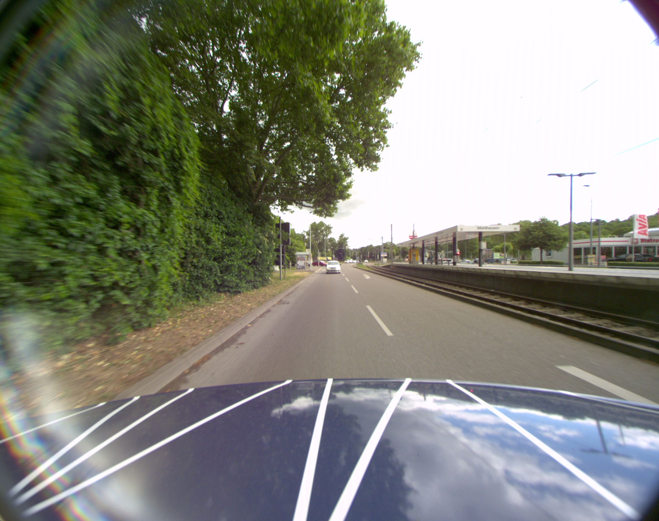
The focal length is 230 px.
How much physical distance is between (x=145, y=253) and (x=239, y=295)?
5.64 metres

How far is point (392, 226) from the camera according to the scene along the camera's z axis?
122 ft

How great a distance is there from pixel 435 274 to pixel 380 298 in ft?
40.5

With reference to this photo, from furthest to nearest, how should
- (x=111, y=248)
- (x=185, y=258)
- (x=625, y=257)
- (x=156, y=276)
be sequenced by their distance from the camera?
1. (x=625, y=257)
2. (x=185, y=258)
3. (x=156, y=276)
4. (x=111, y=248)

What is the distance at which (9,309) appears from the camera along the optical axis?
91.1 inches

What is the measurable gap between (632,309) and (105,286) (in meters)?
12.3

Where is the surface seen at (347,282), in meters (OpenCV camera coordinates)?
(1.20, 1.39, 16.30)

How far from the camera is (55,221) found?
268 cm

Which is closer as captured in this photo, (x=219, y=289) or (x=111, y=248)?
(x=111, y=248)

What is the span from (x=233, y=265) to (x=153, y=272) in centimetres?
469

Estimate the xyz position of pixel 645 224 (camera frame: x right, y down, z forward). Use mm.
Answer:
(37536, -4604, 27627)

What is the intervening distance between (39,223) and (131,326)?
2.02 metres

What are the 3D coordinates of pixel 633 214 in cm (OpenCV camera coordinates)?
(3663, -582, 2805)

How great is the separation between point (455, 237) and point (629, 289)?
13926mm

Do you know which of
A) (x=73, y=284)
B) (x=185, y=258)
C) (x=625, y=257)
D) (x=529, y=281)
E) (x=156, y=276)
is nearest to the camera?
(x=73, y=284)

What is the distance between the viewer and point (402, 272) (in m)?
29.9

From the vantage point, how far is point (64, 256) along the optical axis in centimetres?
286

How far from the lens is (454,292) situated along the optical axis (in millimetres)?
10768

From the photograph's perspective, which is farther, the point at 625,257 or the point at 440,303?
the point at 625,257

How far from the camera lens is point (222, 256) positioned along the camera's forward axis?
311 inches

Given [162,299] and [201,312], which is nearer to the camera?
[162,299]

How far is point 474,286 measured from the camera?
14.0 m

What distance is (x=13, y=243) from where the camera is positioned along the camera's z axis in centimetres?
231
